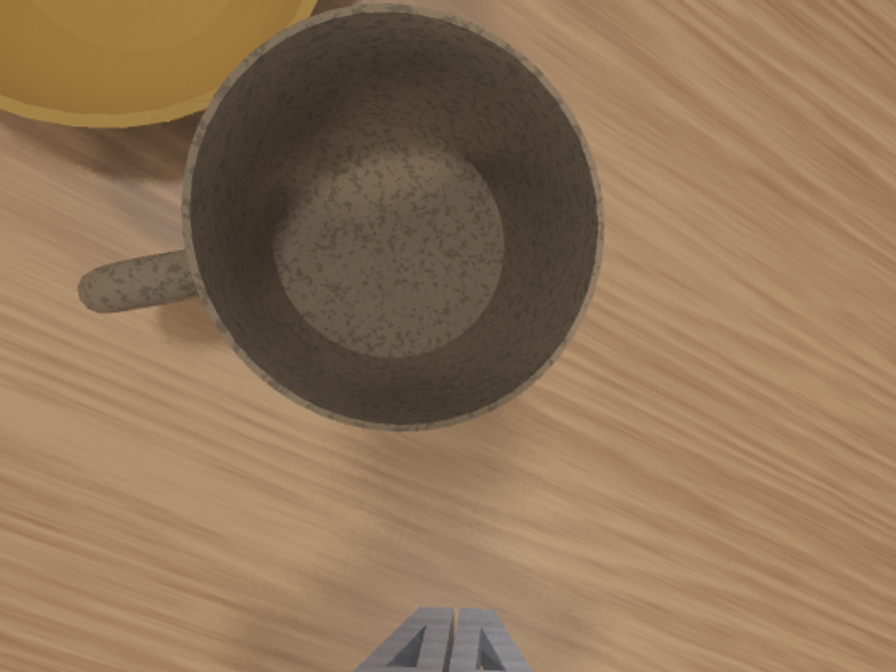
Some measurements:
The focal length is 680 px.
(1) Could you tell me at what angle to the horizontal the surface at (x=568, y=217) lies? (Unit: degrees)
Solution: 89
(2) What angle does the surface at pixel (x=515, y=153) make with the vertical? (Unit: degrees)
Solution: 5
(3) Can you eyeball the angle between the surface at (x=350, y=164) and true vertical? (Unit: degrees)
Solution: 90
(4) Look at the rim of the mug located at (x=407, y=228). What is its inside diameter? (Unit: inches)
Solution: 3.3
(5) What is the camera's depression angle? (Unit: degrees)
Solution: 82
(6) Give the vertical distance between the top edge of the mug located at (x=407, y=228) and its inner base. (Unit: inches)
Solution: 2.9
